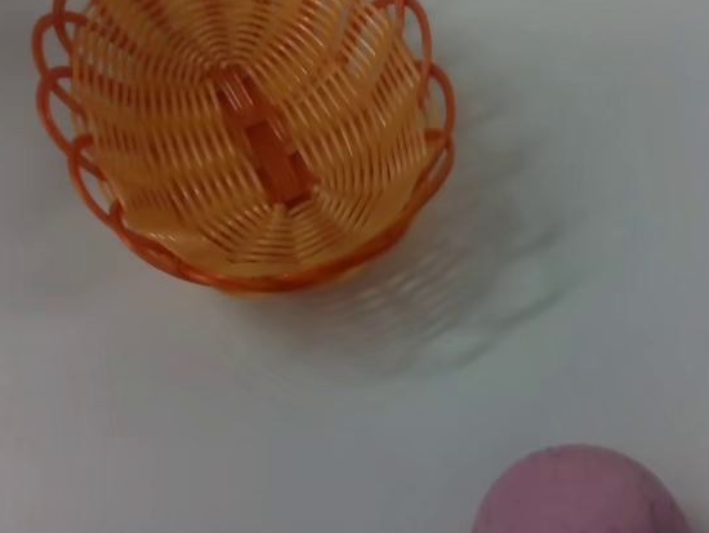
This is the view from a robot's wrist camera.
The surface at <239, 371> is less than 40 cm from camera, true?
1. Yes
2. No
1
